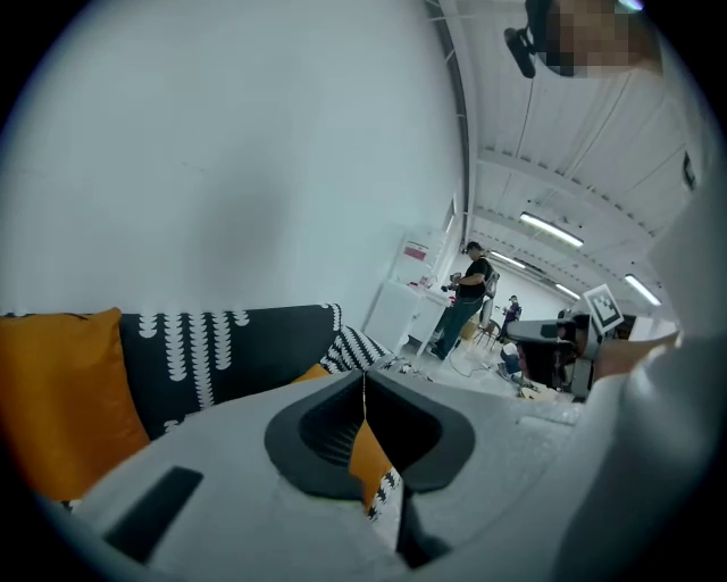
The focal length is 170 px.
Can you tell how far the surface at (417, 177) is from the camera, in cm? 109.2
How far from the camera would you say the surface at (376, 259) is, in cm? 109.5
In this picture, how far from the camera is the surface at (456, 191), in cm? 221.5
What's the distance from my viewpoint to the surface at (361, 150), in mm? 620
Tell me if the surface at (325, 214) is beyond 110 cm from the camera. no
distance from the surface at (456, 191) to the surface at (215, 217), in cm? 289.3
